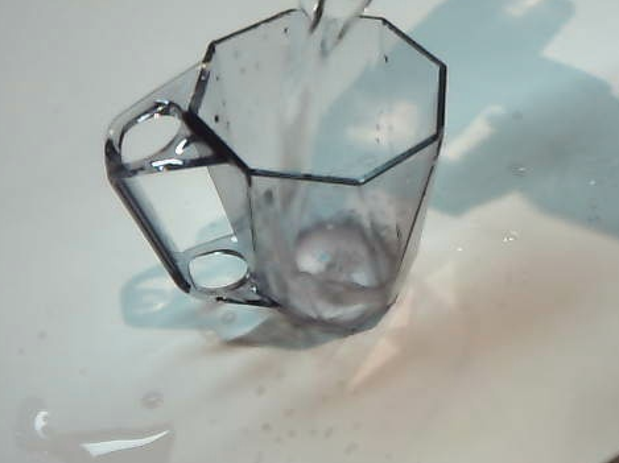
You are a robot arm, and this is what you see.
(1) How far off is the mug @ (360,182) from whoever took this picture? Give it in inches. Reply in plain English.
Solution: The mug @ (360,182) appears at a camera distance of 6.6 in.
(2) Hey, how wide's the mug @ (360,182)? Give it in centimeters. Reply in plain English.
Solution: The mug @ (360,182) has a width of 9.9 cm.
